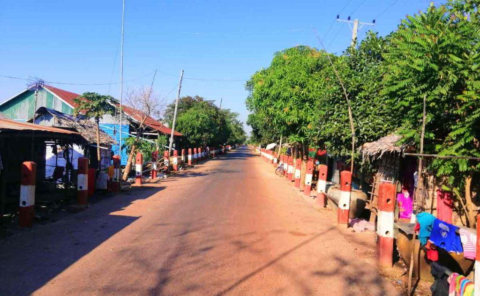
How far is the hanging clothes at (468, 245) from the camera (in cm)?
444.9
